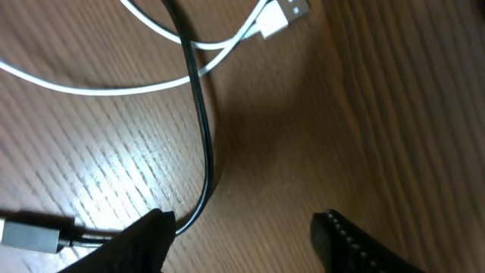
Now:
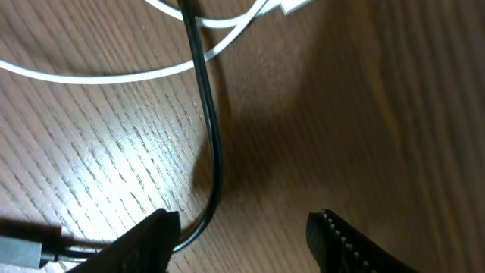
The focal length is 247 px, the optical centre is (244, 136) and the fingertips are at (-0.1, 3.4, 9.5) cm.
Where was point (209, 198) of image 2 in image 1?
[202, 192]
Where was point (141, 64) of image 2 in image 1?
[146, 79]
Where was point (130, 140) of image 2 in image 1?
[136, 142]
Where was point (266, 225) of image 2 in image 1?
[251, 215]
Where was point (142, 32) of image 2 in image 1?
[146, 52]
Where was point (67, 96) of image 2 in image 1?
[83, 105]
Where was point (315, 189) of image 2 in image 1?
[292, 183]
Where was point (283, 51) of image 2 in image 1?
[263, 68]
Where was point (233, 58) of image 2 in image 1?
[222, 74]
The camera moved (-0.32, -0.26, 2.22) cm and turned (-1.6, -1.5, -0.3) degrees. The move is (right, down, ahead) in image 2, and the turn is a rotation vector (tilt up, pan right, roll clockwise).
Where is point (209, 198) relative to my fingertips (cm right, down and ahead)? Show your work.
In image 1: (202, 192)
Lens distortion: small
With the camera's turn undone = (202, 192) rotated by (1.6, 1.5, 0.3) degrees = (209, 184)
Parallax in y = 184 - 198 = -14 px
Pixels from centre = 184 - 136 = 48 px
Depth = (focal length × move down - pixels from centre × move ahead) / parallax = (247 × (-0.26) - 48 × 2.22) / (-14) = (-64.22 - 106.56) / (-14) = -170.78 / (-14) = 12.2 cm
Right of the camera = (x - centre x) × depth / focal length = (209 - 244) × 12.2 / 247 = -1.7 cm
Down from the camera = (y - centre y) × depth / focal length = (198 - 136) × 12.2 / 247 = 3.1 cm
From the fingertips = (right, down, depth) - fingertips = (-1.7, 3.1, 12.2) - (-0.1, 3.4, 9.5) = (-1.6, -0.3, 2.7) cm
Between the fingers? no
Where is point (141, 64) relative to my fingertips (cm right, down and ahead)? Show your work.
In image 1: (146, 79)
Lens distortion: small, but there's too little parallax to triangulate reliably
Depth ≈ 10.4 cm
Right of the camera = (x - centre x) × depth / focal length = (141 - 244) × 10.4 / 247 = -4.3 cm
Down from the camera = (y - centre y) × depth / focal length = (64 - 136) × 10.4 / 247 = -3.0 cm
From the fingertips = (right, down, depth) - fingertips = (-4.3, -3.0, 10.4) - (-0.1, 3.4, 9.5) = (-4.2, -6.4, 0.9) cm
Between the fingers? no
